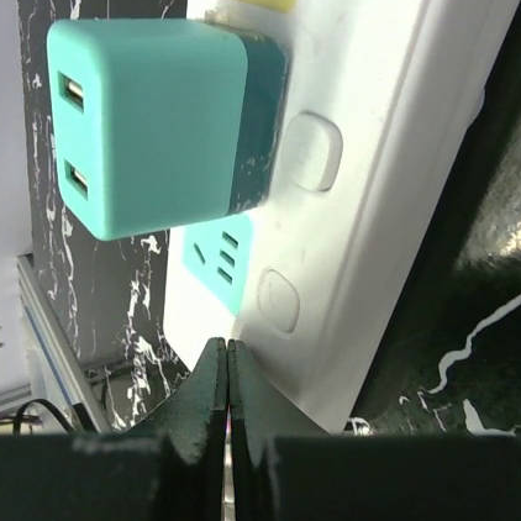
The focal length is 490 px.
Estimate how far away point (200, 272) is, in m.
0.158
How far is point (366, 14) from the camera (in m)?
0.086
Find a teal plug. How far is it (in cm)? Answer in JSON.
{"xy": [157, 98], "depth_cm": 8.8}
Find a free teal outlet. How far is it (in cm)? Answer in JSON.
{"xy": [217, 246], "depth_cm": 14.6}
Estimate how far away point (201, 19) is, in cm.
11.5
